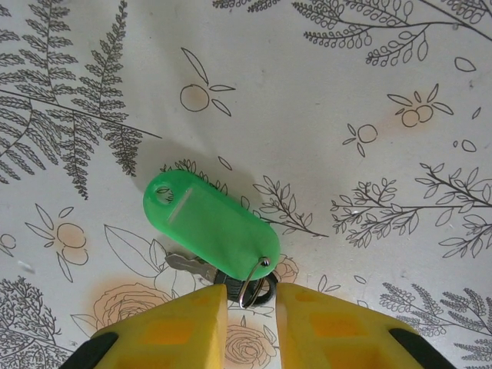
1. How far must I push the gripper forward so the fingertips line up with the green tag @ [198, 217]?
1.4 centimeters.
2. Along the direction of approach, how far does the silver blade @ [194, 265] lie ahead of the tips?
1.6 centimeters.
3. Figure out whether the green tag @ [198, 217] lies left or right of the hand.
[A] right
[B] left
[B] left
